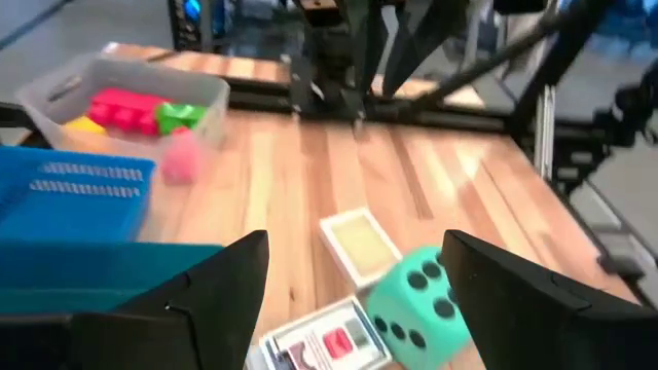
Which side of the photo, bottom or top, should a crop start from so that the cyan die at (417, 307) disappears before the card at (354, 245)? -> bottom
In a top-to-bottom list of what's in the photo, would the card at (354, 245) be placed after the cyan die at (417, 307)? -> no
